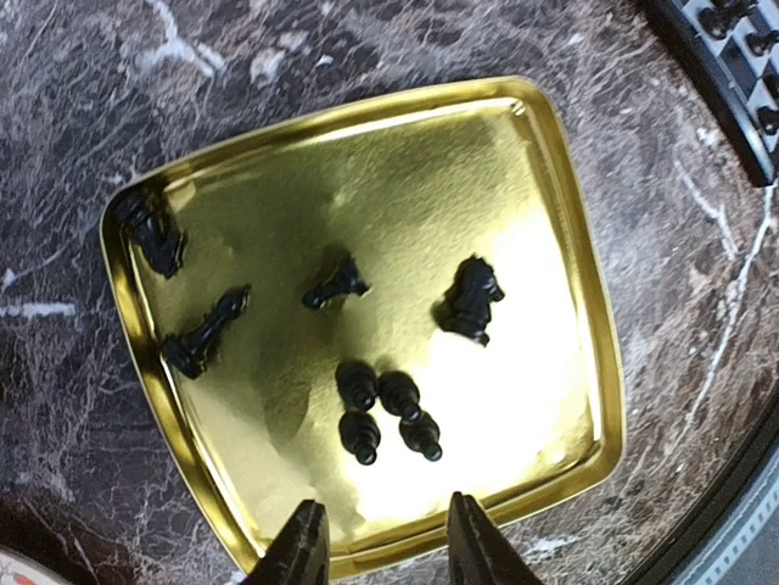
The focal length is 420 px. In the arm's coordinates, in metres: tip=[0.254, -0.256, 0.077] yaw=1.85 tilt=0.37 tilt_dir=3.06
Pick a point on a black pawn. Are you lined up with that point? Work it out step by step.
Black pawn: at (360, 438)
Where the gripper would land: (367, 435)
Error right in the picture ≈ -0.003 m
Error up in the picture ≈ -0.002 m
Picture right, in the arm's axes = (cos(yaw), sin(yaw)) = (cos(1.85), sin(1.85)) = (-0.276, 0.961)
Picture up, in the arm's axes = (-sin(yaw), cos(yaw)) = (-0.961, -0.276)
Move = error right × picture right + error up × picture up = -0.003 × (-0.276, 0.961) + (-0.002) × (-0.961, -0.276) = (0.003, -0.002) m
New position = tip + move = (0.254, -0.256) + (0.003, -0.002) = (0.257, -0.258) m
Length of the move = √(0.003² + (-0.002)²) = 0.004 m
Lined up (within 0.02 m)? 0.004 < 0.02, so yes
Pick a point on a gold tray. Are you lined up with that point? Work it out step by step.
Gold tray: at (420, 179)
Where the gripper would land: (367, 435)
Error right in the picture ≈ 0.022 m
Error up in the picture ≈ 0.091 m
Picture right, in the arm's axes = (cos(yaw), sin(yaw)) = (cos(1.85), sin(1.85)) = (-0.276, 0.961)
Picture up, in the arm's axes = (-sin(yaw), cos(yaw)) = (-0.961, -0.276)
Move = error right × picture right + error up × picture up = 0.022 × (-0.276, 0.961) + 0.091 × (-0.961, -0.276) = (-0.094, -0.004) m
New position = tip + move = (0.254, -0.256) + (-0.094, -0.004) = (0.160, -0.260) m
Length of the move = √((-0.094)² + (-0.004)²) = 0.094 m
Lined up (within 0.02 m)? 0.094 ≥ 0.02, so no
